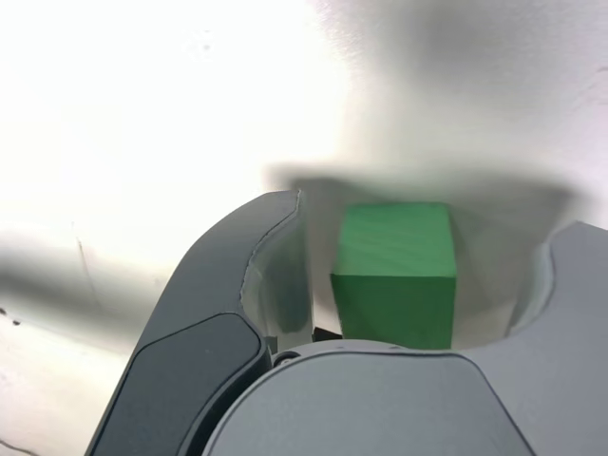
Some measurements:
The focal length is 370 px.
Which is closer: the green cube at [396, 271], the surface at [487, 244]?
the green cube at [396, 271]
camera to the surface at [19, 128] distance pls
16.4 centimetres
Of the surface at [300, 189] and the surface at [439, 238], which lies nearer to the camera?
the surface at [439, 238]
I'm checking: the surface at [490, 273] further than 8.4 centimetres from the camera?
yes
Report the depth value at the surface at [30, 64].
14.2 centimetres
